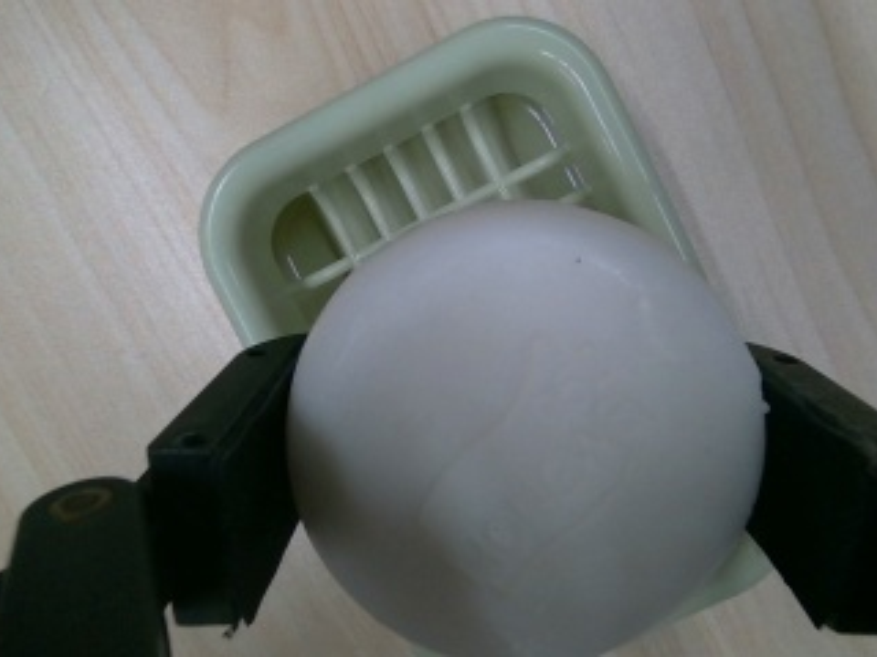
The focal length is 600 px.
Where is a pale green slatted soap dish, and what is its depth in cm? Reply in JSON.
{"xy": [489, 121], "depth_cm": 12.6}
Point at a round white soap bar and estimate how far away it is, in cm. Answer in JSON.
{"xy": [527, 420], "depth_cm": 7.1}
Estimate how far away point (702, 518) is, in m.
0.074
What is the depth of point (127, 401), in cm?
15.2
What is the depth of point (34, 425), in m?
0.154
